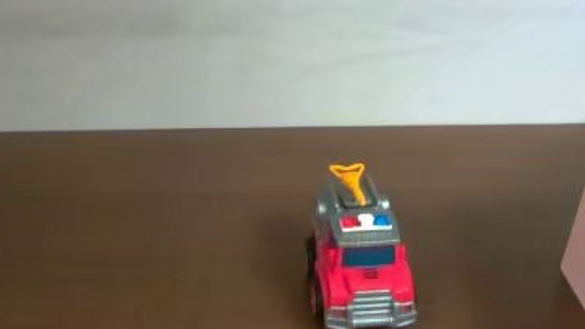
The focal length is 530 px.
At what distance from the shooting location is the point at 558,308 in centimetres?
35.3

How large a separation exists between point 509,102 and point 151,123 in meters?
0.418

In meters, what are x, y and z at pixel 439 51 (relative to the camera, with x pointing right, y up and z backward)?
(0.159, 0.123, -0.592)

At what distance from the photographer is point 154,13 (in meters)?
0.580

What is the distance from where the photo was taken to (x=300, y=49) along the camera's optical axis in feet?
1.950

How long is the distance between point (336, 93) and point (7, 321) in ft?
1.358

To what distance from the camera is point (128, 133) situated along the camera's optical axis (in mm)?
631

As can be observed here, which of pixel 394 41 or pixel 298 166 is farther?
pixel 394 41

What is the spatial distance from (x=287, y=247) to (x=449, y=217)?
5.57 inches

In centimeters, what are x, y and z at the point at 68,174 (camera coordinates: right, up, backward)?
(-23.6, -1.0, -53.8)

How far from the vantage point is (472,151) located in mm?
566

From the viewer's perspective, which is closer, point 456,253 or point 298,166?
point 456,253

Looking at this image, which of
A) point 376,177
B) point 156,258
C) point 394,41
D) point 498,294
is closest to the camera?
point 498,294

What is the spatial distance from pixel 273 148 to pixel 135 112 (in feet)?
0.600

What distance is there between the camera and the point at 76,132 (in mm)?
640

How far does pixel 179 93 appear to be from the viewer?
62.1 centimetres

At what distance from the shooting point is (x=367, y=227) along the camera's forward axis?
33.2 centimetres

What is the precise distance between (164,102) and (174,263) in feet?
0.911

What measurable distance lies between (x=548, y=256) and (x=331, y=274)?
0.182 meters

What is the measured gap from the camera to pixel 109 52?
1.970 feet

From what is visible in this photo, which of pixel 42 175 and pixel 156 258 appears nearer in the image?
pixel 156 258

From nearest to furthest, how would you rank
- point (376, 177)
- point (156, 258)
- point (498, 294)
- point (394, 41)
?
point (498, 294)
point (156, 258)
point (376, 177)
point (394, 41)

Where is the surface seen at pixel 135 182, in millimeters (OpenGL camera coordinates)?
(-159, -18, -520)
